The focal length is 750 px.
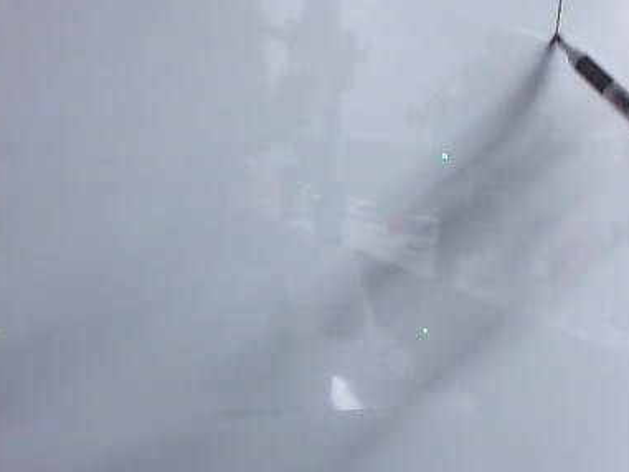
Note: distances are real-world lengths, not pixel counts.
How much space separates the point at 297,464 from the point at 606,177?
0.287m

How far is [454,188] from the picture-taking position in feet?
1.534

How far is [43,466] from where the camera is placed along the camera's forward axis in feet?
1.360

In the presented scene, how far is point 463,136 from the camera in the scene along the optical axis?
0.461 metres

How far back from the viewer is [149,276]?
406mm

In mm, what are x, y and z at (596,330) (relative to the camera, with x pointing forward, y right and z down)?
(542, 209, 70)

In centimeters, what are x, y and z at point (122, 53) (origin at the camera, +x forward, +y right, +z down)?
(36.9, -9.1, -8.7)

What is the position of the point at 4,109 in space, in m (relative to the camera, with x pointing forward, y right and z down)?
(0.356, -0.141, -0.057)

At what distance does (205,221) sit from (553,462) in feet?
1.076

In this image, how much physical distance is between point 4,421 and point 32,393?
0.065 feet

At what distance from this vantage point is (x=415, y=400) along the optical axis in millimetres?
502

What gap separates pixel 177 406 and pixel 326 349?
0.095 metres

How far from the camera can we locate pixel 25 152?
0.364m

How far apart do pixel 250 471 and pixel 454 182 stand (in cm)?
22.0

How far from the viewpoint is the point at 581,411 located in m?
0.549

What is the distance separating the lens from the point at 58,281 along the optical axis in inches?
15.29

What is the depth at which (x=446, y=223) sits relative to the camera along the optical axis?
0.471 metres

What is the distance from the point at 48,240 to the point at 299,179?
0.442ft
